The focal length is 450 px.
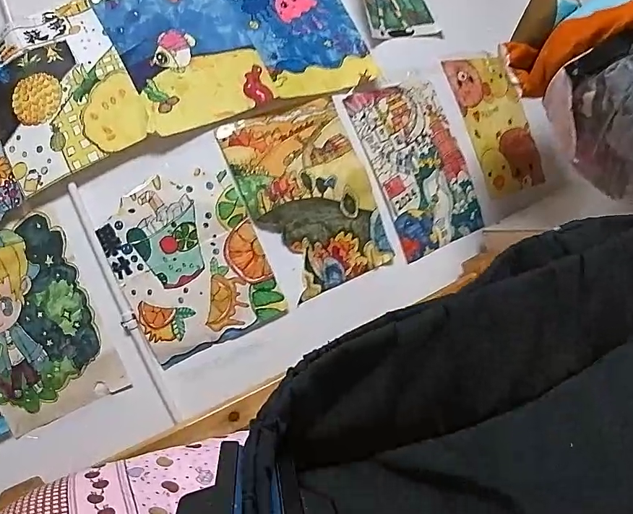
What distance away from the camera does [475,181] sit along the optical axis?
101.5cm

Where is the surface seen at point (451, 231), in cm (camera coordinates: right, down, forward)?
(30.5, -6.5, 98.0)

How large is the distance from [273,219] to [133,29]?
0.462 m

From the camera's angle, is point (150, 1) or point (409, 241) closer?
point (150, 1)

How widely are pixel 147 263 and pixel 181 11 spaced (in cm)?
50.5

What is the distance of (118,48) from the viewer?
0.704m

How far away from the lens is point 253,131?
80.5 cm

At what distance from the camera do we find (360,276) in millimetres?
887

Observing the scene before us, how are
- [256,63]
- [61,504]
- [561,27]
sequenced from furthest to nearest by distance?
1. [256,63]
2. [561,27]
3. [61,504]

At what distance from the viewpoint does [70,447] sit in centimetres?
65.7

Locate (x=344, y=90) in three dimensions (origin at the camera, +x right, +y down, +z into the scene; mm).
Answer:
(65, -346, 881)

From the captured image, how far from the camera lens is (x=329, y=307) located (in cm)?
85.9

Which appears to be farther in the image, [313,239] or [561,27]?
[313,239]

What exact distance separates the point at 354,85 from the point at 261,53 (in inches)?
7.89

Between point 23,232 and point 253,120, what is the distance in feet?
1.502

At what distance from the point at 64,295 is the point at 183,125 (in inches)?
14.34

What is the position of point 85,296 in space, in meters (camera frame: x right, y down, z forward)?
(-0.389, 0.057, 0.684)

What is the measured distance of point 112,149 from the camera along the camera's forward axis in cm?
69.6

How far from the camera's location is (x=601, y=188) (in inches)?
26.98

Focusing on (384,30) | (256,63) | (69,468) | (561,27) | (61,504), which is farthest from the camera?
(384,30)

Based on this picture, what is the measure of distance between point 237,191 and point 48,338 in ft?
1.394

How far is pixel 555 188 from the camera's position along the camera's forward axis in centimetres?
114.4
